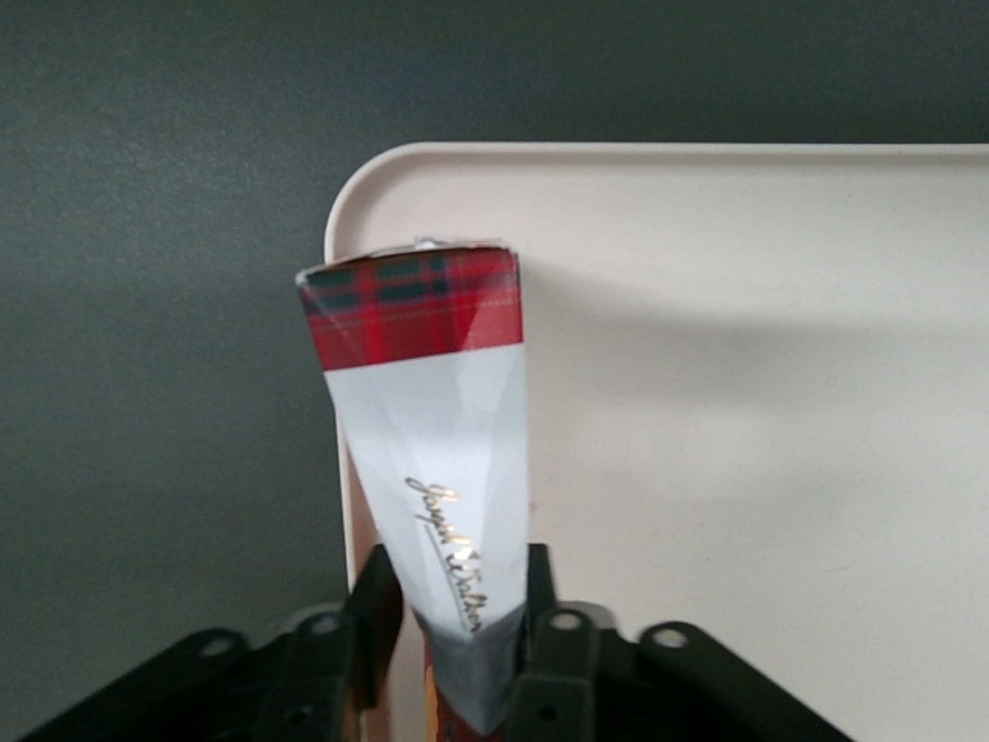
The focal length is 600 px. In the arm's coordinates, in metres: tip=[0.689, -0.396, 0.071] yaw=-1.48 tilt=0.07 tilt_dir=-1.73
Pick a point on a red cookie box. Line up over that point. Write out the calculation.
Red cookie box: pixel (435, 449)
Spot straight below the gripper: (454, 571)
Gap right in the image: about -0.002 m
Gap up in the image: about 0.048 m
Image right, in the arm's axes = (cos(yaw), sin(yaw)) = (cos(-1.48), sin(-1.48)) = (0.091, -0.996)
Image up, in the arm's axes = (-sin(yaw), cos(yaw)) = (0.996, 0.091)
Move = gap right * image right + gap up * image up = -0.002 * (0.091, -0.996) + 0.048 * (0.996, 0.091) = (0.048, 0.006) m
Goal = tip + move = (0.689, -0.396) + (0.048, 0.006) = (0.737, -0.390) m
Distance to move = sqrt(0.048^2 + 0.006^2) = 0.048 m
Lined up already (within 0.02 m)? 0.048 >= 0.02, so no
